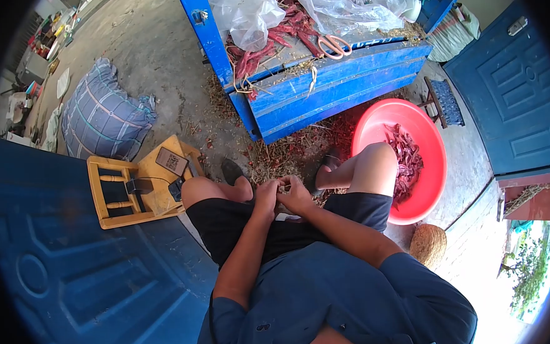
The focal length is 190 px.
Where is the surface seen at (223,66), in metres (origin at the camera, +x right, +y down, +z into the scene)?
(-0.116, -0.238, 0.374)

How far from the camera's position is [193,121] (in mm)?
1064

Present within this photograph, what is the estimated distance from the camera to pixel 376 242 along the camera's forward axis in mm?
364

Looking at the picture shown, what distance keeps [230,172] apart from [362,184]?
63.9 cm

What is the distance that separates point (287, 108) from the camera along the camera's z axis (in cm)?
57.9

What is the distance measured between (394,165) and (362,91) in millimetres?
363

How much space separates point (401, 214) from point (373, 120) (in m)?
0.56

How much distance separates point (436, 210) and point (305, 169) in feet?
3.44

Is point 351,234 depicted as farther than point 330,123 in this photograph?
No

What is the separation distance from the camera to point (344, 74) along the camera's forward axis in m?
0.53

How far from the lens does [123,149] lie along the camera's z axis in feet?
3.40

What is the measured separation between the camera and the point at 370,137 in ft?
3.26

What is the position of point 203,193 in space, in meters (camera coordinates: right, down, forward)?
(-0.191, 0.056, 0.484)

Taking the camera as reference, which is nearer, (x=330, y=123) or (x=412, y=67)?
(x=412, y=67)

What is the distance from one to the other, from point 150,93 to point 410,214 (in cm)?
185.8

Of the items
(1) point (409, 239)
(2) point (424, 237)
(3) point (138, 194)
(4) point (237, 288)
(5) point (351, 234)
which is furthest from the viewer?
(1) point (409, 239)

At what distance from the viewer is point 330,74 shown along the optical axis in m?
0.51

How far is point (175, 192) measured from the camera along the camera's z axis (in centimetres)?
67.1

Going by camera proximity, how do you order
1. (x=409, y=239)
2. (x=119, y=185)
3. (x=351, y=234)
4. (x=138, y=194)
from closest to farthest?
(x=351, y=234) < (x=119, y=185) < (x=138, y=194) < (x=409, y=239)

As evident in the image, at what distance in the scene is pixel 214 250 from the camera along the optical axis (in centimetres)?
48.0

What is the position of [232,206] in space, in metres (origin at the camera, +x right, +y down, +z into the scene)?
(-0.116, 0.094, 0.512)

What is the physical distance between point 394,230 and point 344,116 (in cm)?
76.8

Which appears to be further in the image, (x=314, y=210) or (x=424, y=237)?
(x=424, y=237)
